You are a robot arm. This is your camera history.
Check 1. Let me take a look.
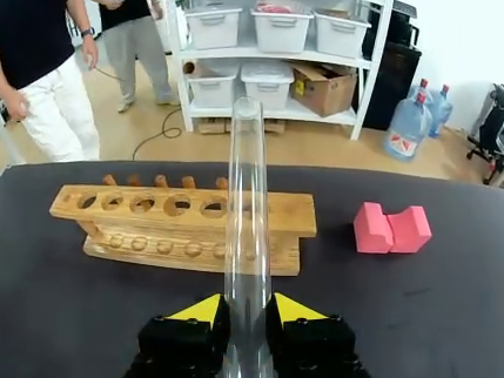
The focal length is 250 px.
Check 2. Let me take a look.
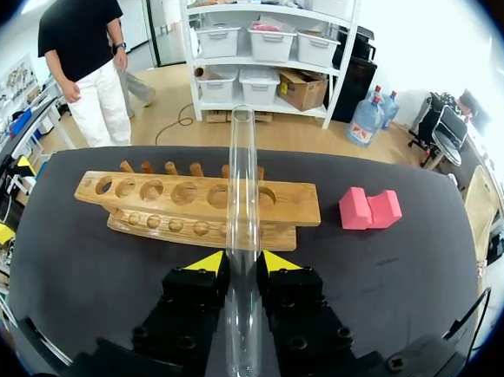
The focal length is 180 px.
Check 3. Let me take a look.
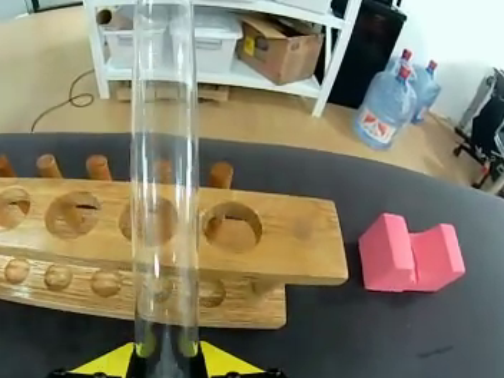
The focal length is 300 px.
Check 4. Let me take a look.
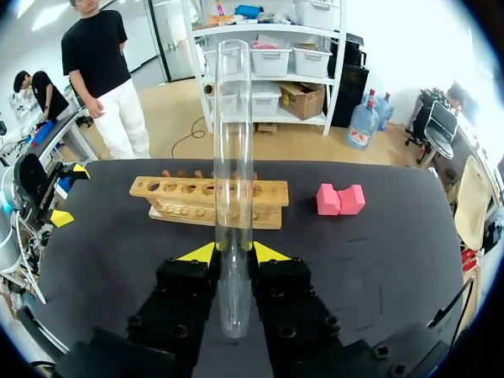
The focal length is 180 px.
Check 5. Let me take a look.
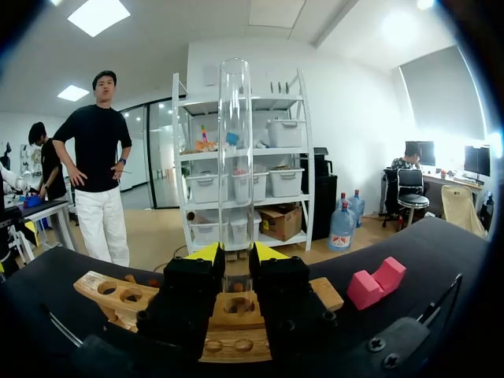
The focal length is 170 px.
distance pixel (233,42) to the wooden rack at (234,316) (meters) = 2.390
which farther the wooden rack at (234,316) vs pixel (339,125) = pixel (339,125)
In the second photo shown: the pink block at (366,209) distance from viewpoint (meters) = 0.189
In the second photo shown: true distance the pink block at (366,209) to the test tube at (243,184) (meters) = 0.161
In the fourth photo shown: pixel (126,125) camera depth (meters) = 0.993
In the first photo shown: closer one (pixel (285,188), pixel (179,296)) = pixel (179,296)
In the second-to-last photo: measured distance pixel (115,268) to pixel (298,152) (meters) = 1.469
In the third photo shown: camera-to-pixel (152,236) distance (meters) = 0.087
